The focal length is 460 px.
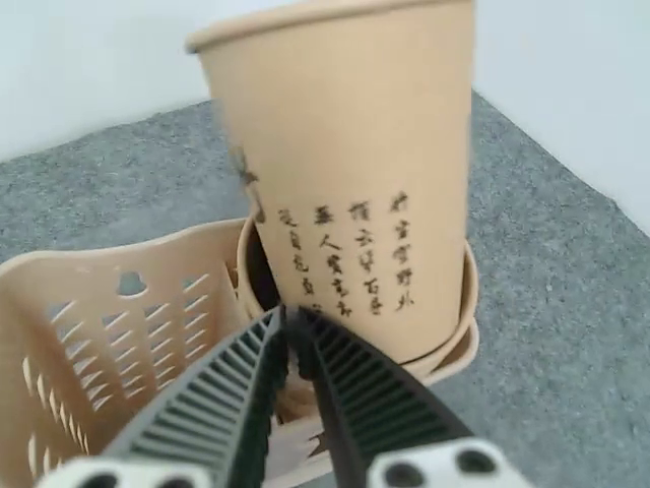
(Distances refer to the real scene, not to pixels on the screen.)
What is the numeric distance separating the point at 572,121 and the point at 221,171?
371 mm

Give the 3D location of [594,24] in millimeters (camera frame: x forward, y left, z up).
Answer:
(436, -258, 209)

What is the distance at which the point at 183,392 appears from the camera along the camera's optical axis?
0.304 feet

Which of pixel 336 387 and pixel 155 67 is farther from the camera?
pixel 155 67

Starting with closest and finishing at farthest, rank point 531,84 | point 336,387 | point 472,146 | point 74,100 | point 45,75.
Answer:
point 336,387, point 45,75, point 74,100, point 472,146, point 531,84

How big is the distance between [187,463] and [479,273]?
1.070 feet

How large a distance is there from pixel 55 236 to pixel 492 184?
0.36 meters

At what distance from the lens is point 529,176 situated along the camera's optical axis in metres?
0.45

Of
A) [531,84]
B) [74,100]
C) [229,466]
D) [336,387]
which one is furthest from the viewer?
[531,84]

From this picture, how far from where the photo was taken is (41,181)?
12.70 inches

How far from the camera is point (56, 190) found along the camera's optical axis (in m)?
0.32

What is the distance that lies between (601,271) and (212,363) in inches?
15.79

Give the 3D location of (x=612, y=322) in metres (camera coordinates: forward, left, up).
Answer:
(0.373, -0.234, -0.063)

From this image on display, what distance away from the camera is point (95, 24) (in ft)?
1.06

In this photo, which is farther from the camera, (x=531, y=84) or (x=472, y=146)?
(x=531, y=84)

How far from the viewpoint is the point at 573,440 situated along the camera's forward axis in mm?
309

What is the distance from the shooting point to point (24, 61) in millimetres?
311

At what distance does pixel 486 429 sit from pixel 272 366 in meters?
0.24

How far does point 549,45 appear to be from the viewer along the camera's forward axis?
18.61 inches

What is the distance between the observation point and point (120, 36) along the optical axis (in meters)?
0.34

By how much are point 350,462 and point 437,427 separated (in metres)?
0.02

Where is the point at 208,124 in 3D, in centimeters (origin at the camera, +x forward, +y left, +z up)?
(39.0, 9.7, 10.2)

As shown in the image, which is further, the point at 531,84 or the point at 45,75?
the point at 531,84
